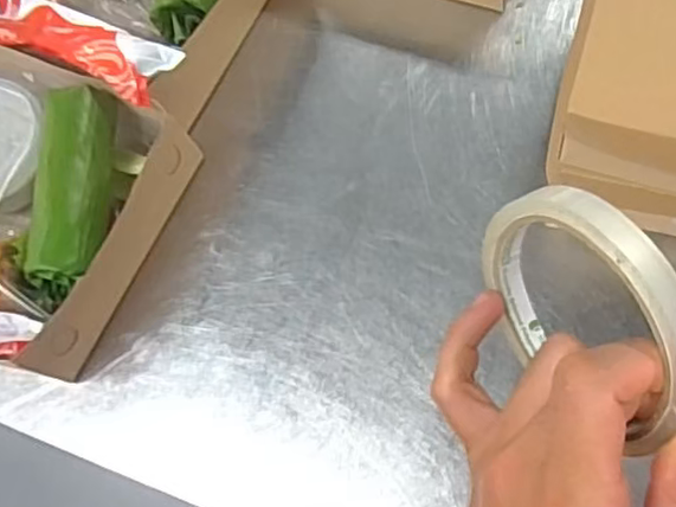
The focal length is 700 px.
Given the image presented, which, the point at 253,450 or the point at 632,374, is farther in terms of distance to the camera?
the point at 253,450

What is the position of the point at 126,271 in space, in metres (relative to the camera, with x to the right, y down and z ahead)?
(-0.151, 0.012, 0.560)

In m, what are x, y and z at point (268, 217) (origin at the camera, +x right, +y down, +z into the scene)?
(-0.051, -0.029, 0.570)

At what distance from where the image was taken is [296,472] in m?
0.50

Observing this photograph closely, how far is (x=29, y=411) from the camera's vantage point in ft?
1.84

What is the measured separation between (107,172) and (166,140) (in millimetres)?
48

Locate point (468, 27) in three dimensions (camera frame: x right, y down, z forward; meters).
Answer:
(0.115, -0.200, 0.605)

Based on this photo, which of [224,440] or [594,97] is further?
[224,440]

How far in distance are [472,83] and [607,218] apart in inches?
15.93

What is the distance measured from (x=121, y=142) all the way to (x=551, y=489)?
1.570 feet

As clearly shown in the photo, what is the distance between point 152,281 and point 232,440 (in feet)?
0.47

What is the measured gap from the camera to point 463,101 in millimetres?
573

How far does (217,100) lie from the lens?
2.004 ft

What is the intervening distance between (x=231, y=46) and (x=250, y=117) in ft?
0.21

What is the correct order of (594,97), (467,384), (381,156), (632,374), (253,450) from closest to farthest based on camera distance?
1. (632,374)
2. (467,384)
3. (594,97)
4. (253,450)
5. (381,156)

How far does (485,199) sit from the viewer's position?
53.9 centimetres

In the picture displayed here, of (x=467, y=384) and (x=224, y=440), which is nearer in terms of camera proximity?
(x=467, y=384)

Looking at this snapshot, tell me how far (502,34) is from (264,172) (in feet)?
0.77

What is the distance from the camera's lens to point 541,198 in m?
0.22

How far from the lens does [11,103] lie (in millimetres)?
581

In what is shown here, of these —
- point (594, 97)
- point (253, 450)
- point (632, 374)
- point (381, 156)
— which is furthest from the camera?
point (381, 156)

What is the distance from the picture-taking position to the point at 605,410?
0.600ft

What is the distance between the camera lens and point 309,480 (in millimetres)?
496
